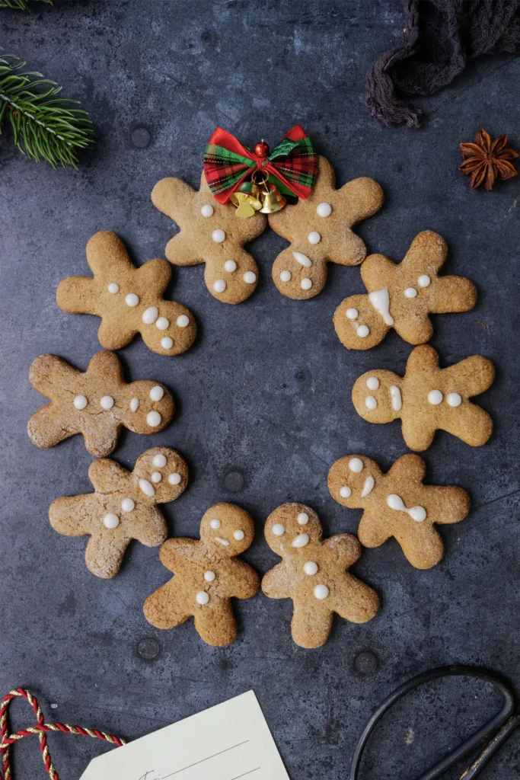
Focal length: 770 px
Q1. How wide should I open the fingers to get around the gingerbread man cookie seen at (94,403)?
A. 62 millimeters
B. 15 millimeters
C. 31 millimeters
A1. A

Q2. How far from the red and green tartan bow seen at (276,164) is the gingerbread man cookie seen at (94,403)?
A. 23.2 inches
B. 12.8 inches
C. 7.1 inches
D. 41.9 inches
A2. C

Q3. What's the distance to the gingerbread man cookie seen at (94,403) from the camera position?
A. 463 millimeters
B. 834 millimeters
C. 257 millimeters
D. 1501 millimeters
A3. A

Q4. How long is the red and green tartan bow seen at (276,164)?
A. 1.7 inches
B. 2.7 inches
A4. B

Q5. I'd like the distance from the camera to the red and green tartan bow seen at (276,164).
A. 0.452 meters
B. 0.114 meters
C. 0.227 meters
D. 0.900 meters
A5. A

